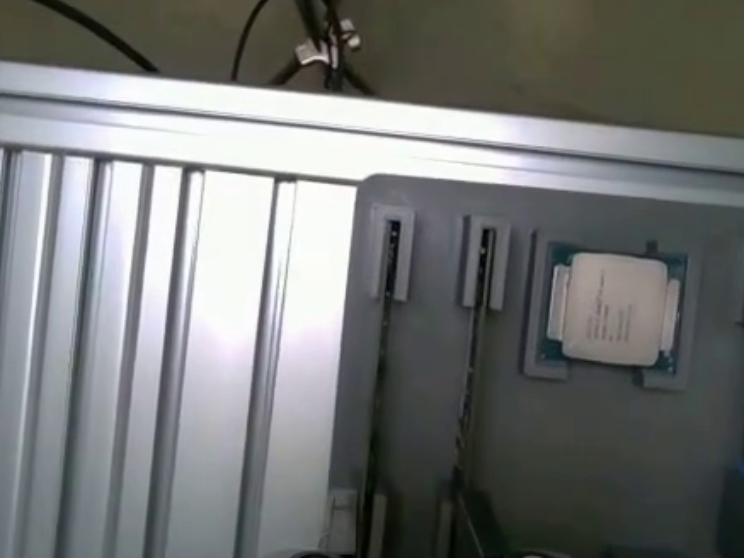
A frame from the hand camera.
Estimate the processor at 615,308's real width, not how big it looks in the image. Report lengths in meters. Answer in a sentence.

To grasp the processor at 615,308, the gripper must open about 0.05 m.

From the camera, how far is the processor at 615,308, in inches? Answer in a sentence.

The distance between the lens and the processor at 615,308 is 10 in.

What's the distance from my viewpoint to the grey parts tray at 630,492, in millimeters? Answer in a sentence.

In camera coordinates, the grey parts tray at 630,492 has a depth of 274 mm.

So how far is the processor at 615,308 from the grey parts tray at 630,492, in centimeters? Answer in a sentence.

The 3D distance between the processor at 615,308 and the grey parts tray at 630,492 comes to 8 cm.

